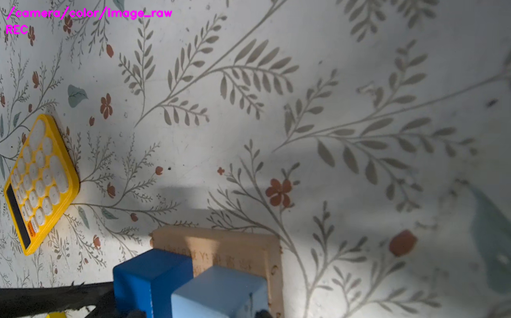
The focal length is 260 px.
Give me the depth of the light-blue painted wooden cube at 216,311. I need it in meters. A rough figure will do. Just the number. 0.09
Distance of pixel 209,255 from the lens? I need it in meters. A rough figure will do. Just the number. 0.13
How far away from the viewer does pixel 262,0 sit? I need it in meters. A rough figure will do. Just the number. 0.12
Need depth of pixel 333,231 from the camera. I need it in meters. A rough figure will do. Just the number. 0.12
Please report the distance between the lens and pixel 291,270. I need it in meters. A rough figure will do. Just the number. 0.13
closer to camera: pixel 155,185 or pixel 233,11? pixel 233,11
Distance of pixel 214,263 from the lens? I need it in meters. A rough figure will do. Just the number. 0.13
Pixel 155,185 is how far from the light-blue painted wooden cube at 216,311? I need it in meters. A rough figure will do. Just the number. 0.10
